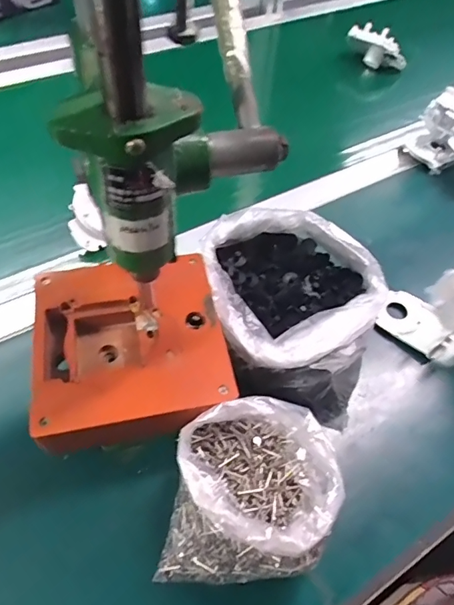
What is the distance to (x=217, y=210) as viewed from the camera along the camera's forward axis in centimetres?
135.9

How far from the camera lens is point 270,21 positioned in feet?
2.82

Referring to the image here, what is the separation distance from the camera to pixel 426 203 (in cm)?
63.7

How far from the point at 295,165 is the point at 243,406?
86.0 cm

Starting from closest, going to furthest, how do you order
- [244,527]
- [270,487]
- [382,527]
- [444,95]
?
1. [244,527]
2. [270,487]
3. [382,527]
4. [444,95]

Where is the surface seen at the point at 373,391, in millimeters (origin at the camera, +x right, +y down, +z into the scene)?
(138, 84, 438)

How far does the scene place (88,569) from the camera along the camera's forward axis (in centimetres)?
35.9

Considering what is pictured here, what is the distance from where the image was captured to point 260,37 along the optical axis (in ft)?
3.24

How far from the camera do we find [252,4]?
0.86m

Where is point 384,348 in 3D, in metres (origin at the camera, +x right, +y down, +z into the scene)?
(0.160, 0.046, 0.472)

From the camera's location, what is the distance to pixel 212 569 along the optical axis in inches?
12.65

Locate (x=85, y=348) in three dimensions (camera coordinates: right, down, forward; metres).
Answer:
(-0.124, 0.041, 0.410)

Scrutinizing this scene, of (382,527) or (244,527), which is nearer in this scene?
(244,527)

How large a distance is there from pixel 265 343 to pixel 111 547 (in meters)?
0.20

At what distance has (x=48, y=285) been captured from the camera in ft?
1.32

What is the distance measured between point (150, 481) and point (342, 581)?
0.537ft

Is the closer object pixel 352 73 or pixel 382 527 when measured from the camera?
pixel 382 527

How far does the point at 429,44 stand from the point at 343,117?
220mm

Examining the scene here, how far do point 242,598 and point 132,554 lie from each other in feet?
0.29

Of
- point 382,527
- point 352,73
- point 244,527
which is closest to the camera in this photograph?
point 244,527

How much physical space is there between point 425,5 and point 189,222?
804 mm

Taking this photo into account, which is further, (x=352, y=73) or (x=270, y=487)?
(x=352, y=73)

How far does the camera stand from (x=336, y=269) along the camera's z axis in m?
0.51
